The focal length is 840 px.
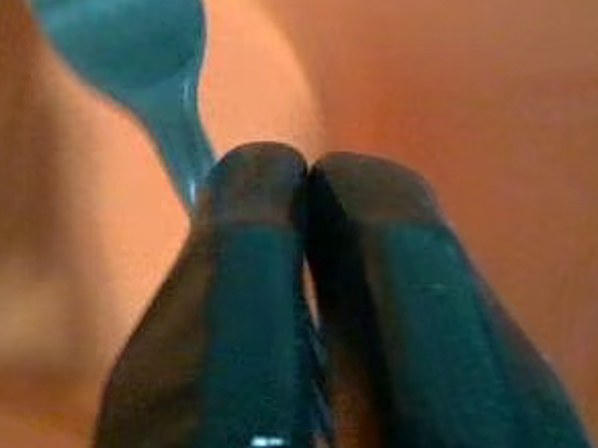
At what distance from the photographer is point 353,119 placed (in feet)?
0.57

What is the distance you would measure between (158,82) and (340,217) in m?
0.08

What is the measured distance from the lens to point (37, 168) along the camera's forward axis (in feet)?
0.52

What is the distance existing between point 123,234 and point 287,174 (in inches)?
2.78

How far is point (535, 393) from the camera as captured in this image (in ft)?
0.22

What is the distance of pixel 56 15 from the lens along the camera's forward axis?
0.471 ft

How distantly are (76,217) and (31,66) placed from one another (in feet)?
0.11

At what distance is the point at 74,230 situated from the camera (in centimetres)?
15.6

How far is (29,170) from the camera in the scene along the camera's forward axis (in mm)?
157

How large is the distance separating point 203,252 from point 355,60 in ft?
0.35

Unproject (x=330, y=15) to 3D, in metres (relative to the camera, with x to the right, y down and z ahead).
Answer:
(0.007, -0.045, 0.175)

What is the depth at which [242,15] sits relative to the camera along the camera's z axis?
174 mm

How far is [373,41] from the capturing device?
6.89 inches

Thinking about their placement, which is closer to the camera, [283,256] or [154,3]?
[283,256]

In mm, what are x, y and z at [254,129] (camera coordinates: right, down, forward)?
(-9, -19, 169)
